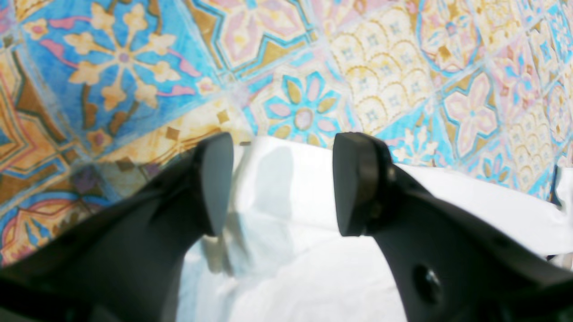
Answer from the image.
Estimate how far from the lens point column 390, row 132 is. Use millimetres.
Answer:
~219 millimetres.
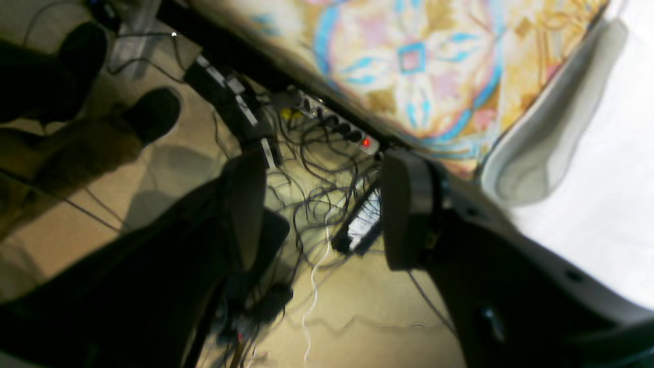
Estimate how far from the lens point column 602, row 228 is. Use millimetres.
Answer:
~176 millimetres.
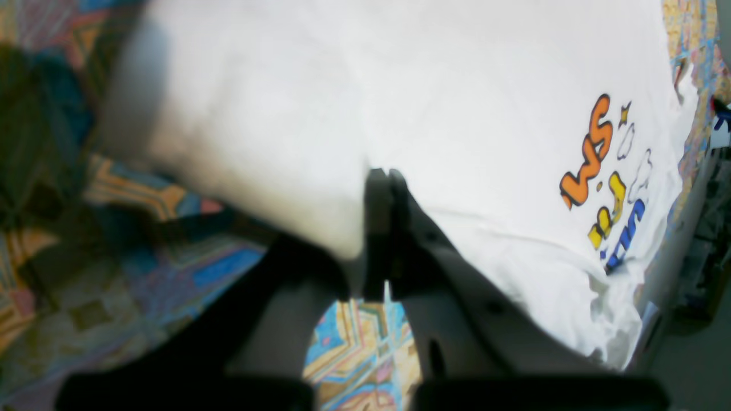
Estimate how far from the lens point column 225, row 365 is. Use millimetres.
Answer:
~51 millimetres.
